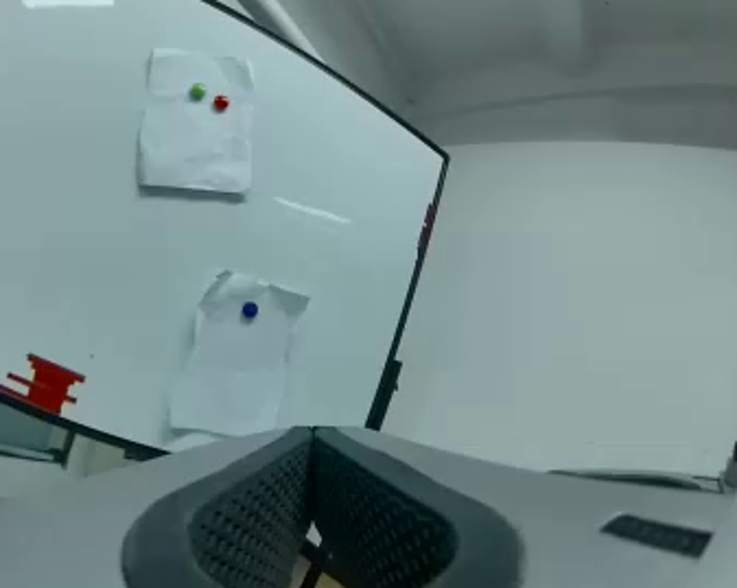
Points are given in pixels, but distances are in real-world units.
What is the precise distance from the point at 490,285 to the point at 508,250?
204 mm

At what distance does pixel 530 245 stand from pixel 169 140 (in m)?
1.588

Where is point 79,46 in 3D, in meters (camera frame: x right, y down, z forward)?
(-0.528, -0.468, 0.374)

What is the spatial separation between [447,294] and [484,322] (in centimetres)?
24.7

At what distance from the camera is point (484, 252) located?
1.695 meters

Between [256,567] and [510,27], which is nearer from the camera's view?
[256,567]

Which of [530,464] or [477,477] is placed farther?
[530,464]

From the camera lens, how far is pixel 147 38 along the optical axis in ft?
1.466

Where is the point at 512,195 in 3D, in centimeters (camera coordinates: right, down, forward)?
(79.8, -52.1, 172.5)

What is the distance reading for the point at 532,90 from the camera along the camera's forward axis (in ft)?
6.483

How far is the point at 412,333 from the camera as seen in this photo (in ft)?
5.650

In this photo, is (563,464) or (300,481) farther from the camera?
(563,464)

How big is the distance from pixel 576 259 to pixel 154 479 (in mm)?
1719

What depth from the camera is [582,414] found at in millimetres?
1219

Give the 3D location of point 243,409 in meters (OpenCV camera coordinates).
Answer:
(-0.229, 0.224, 0.580)

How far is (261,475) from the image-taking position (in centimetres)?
8.0

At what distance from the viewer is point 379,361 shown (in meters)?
0.755

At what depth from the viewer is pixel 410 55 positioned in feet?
7.152

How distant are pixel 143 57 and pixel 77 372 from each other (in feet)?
1.979

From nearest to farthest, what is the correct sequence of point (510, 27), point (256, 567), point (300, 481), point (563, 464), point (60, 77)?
point (256, 567), point (300, 481), point (60, 77), point (563, 464), point (510, 27)

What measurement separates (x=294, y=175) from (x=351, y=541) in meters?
0.647

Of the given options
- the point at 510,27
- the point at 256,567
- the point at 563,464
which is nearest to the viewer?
the point at 256,567

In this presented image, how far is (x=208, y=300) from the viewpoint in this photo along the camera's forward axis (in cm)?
54.3
